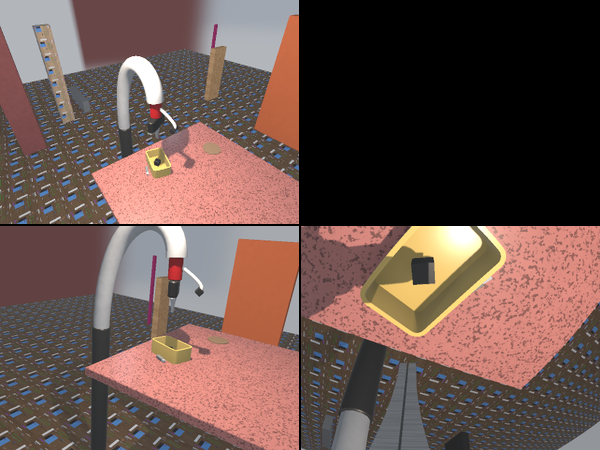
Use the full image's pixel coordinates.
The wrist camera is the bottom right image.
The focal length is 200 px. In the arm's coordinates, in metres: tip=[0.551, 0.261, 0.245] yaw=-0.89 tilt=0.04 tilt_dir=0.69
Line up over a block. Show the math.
Block: at (422, 270)
Where the gripper would land: (417, 277)
Gap right in the image ≈ 0.008 m
Gap up in the image ≈ 0.009 m
Image right, in the arm's axes = (cos(yaw), sin(yaw)) = (cos(-0.89), sin(-0.89)) = (0.629, -0.777)
Image up, in the arm's axes = (-sin(yaw), cos(yaw)) = (0.777, 0.629)
Move = gap right × image right + gap up × image up = 0.008 × (0.629, -0.777) + 0.009 × (0.777, 0.629) = (0.012, -0.001) m
New position = tip + move = (0.551, 0.261) + (0.012, -0.001) = (0.563, 0.260) m
Length of the move = √(0.012² + (-0.001)²) = 0.012 m
Lined up before moving (within 0.02 m)? 0.012 < 0.02, so yes
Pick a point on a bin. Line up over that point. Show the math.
Bin: at (452, 265)
Where the gripper would land: (417, 277)
Gap right in the image ≈ 0.045 m
Gap up in the image ≈ 0.008 m
Image right, in the arm's axes = (cos(yaw), sin(yaw)) = (cos(-0.89), sin(-0.89)) = (0.629, -0.777)
Image up, in the arm's axes = (-sin(yaw), cos(yaw)) = (0.777, 0.629)
Move = gap right × image right + gap up × image up = 0.045 × (0.629, -0.777) + 0.008 × (0.777, 0.629) = (0.035, -0.030) m
New position = tip + move = (0.551, 0.261) + (0.035, -0.030) = (0.586, 0.231) m
Length of the move = √(0.035² + (-0.030)²) = 0.046 m
Lined up before moving (within 0.02 m)? 0.046 ≥ 0.02, so no
